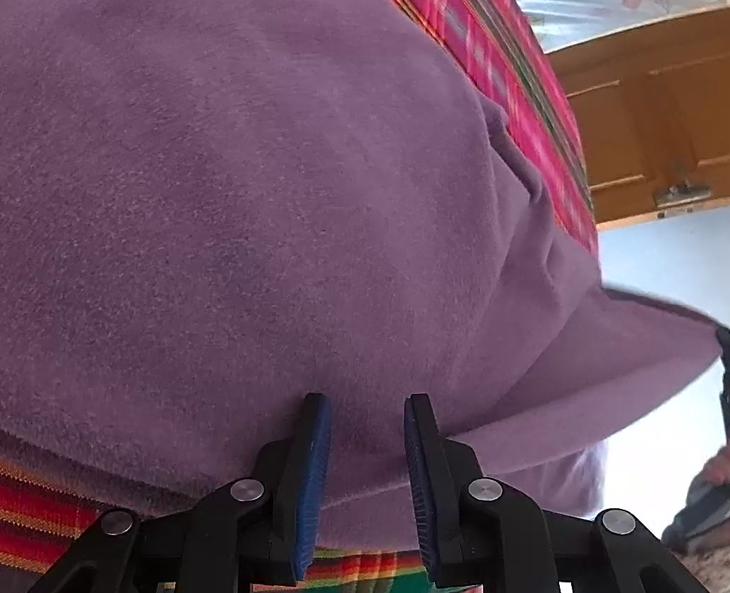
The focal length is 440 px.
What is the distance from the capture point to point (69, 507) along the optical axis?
0.071 metres

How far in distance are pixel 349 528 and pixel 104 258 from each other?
0.343ft

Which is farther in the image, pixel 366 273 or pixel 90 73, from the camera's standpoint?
pixel 366 273

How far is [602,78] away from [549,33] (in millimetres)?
394

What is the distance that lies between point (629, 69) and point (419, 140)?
1.747 m

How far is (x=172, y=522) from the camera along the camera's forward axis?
0.072 m

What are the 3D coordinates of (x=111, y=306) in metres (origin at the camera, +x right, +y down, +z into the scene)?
(-0.051, 0.002, 0.078)

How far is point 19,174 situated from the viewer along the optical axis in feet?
0.203

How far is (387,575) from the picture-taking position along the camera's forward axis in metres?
0.144

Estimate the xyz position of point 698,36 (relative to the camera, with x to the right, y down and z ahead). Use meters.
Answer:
(1.342, -1.051, 1.133)

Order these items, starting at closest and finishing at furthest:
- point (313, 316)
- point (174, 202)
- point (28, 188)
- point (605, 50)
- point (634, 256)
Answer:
point (28, 188) < point (174, 202) < point (313, 316) < point (634, 256) < point (605, 50)

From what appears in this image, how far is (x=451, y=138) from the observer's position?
157 millimetres

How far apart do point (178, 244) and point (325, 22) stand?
9.4 cm

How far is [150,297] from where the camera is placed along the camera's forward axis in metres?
0.084

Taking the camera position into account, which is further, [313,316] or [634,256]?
[634,256]

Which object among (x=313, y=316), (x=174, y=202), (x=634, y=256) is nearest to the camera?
(x=174, y=202)

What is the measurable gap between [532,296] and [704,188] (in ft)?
3.980

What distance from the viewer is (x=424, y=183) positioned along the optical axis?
148 millimetres

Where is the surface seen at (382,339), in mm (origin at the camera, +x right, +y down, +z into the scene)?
(5, 13, 131)

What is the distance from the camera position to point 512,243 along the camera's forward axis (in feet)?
0.612

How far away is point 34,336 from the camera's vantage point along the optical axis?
64mm

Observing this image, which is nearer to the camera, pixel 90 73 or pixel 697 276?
pixel 90 73

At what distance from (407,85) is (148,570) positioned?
164 millimetres
